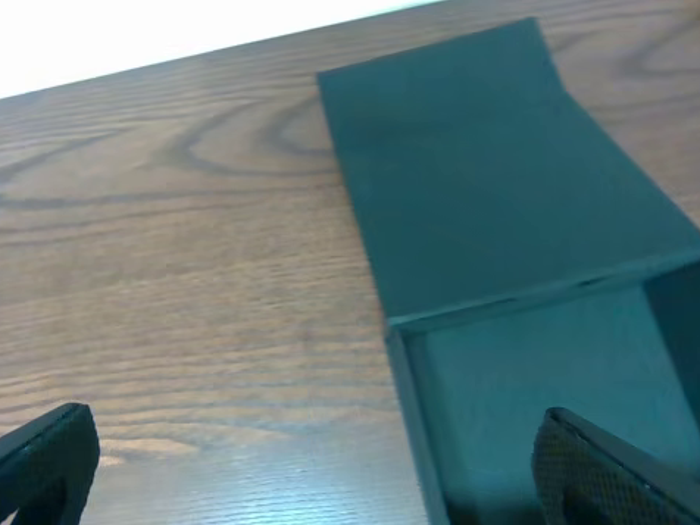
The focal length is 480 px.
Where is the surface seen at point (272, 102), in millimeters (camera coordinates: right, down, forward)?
(-71, -145, 428)

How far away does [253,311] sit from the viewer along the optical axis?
38.2cm

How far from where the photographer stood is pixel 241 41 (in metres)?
0.445

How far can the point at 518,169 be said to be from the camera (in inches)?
14.39

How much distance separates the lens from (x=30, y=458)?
2.79 inches

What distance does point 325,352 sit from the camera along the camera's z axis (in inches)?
14.69

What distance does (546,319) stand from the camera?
37.4 centimetres

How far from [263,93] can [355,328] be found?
0.750ft

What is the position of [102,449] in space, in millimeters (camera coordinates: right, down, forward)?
(-196, 147, 359)

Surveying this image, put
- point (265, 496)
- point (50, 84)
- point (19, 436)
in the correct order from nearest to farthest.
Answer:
point (19, 436) → point (265, 496) → point (50, 84)

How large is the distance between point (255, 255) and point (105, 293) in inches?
5.23

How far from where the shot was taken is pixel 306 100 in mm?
427

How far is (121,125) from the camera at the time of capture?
428 mm

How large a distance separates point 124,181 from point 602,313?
1.344ft

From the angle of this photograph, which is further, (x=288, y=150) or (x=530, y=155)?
(x=288, y=150)

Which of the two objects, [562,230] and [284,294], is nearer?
[562,230]

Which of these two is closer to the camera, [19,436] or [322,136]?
[19,436]

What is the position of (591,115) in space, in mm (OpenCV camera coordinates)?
(200, -123, 414)

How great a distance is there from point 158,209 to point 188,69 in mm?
141

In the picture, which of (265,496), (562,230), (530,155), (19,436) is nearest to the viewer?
(19,436)

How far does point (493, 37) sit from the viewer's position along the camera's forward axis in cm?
43.4

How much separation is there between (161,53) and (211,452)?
36.1 centimetres

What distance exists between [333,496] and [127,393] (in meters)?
0.180
